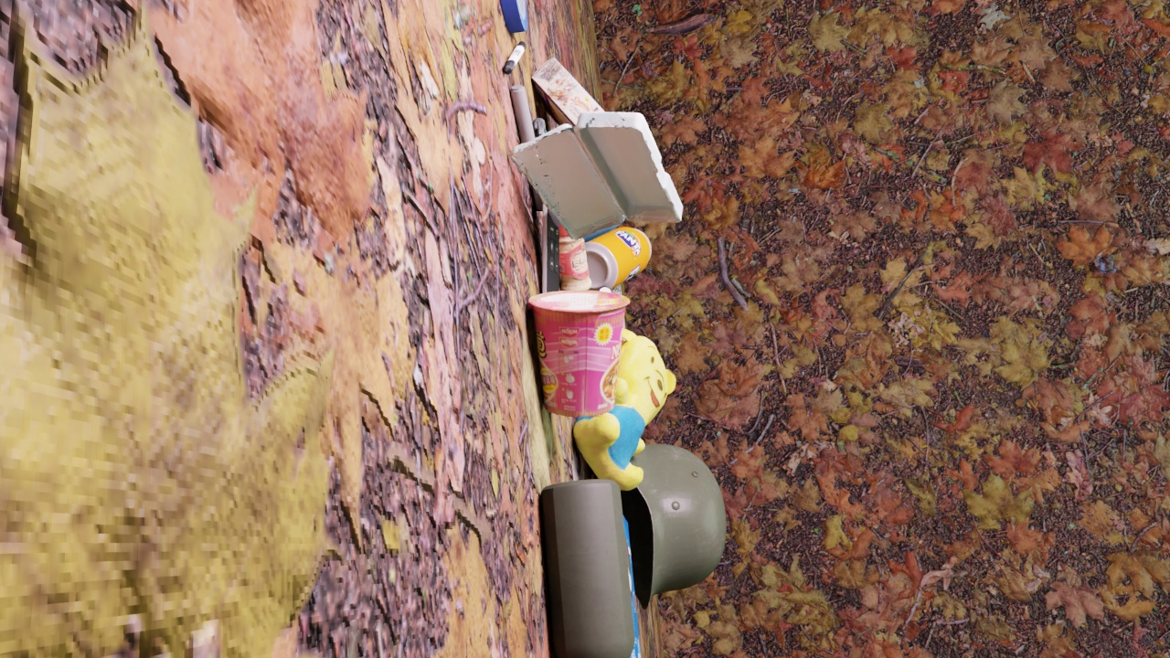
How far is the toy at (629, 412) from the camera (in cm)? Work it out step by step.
Endpoints: (659, 352), (595, 475)
Actual size ≈ 17.9 cm
Size in the image = √((659 − 595)² + (475 − 352)²) = 139 px
Focal length ≈ 840 px
Distance = focal length × actual size / size in the image = 840 × 17.9 / 139 = 108.2 cm
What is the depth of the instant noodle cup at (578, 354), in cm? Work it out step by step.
Endpoints: (578, 291), (578, 418)
Actual size ≈ 12.3 cm
Size in the image = 418 − 291 = 127 px
Distance = focal length × actual size / size in the image = 840 × 12.3 / 127 = 81.4 cm
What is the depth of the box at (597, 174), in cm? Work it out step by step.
Endpoints: (541, 199), (658, 149)
Actual size ≈ 13.1 cm
Size in the image = √((658 − 541)² + (199 − 149)²) = 127 px
Distance = focal length × actual size / size in the image = 840 × 13.1 / 127 = 86.6 cm
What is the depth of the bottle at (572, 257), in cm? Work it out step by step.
Endpoints: (559, 225), (567, 290)
Actual size ≈ 8.4 cm
Size in the image = √((567 − 559)² + (290 − 225)²) = 65 px
Distance = focal length × actual size / size in the image = 840 × 8.4 / 65 = 108.6 cm
